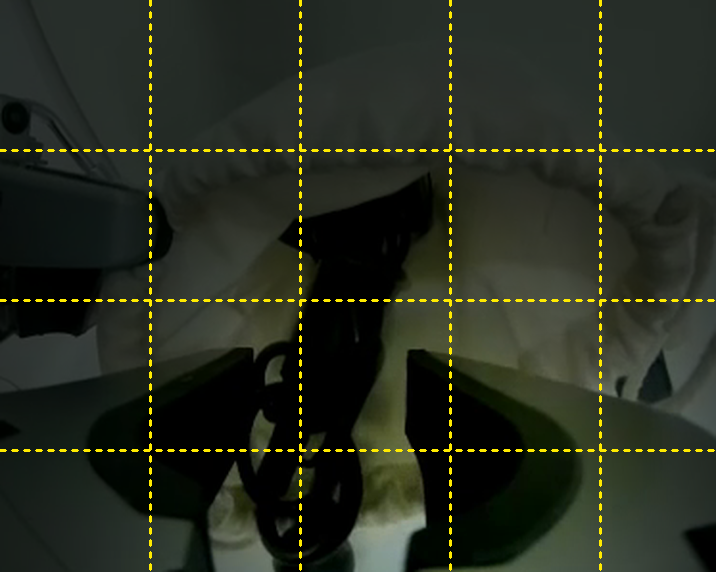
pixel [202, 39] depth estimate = 33.1 centimetres
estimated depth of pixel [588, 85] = 35.6 centimetres
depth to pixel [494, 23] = 30.3 centimetres
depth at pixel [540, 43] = 31.5 centimetres
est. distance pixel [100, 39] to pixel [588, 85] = 93.9 centimetres
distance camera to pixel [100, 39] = 30.4 centimetres
